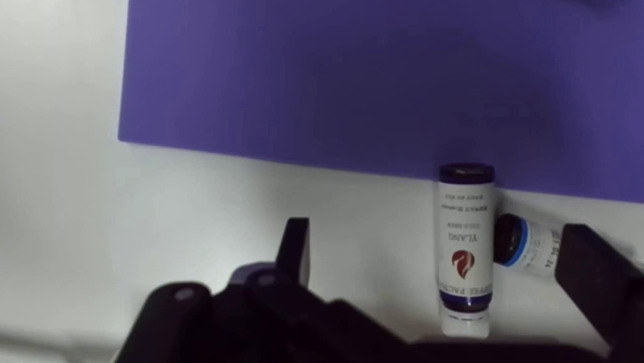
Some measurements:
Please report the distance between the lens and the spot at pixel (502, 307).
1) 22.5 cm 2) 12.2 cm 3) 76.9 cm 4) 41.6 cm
1)
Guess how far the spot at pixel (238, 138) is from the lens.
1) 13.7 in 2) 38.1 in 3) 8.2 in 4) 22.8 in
3)
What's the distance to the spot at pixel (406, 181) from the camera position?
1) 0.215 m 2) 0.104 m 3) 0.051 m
1)
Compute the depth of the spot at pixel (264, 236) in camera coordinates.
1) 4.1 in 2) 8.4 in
2)
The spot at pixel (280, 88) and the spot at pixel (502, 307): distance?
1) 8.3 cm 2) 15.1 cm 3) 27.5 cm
2)
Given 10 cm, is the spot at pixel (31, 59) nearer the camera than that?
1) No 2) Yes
1)
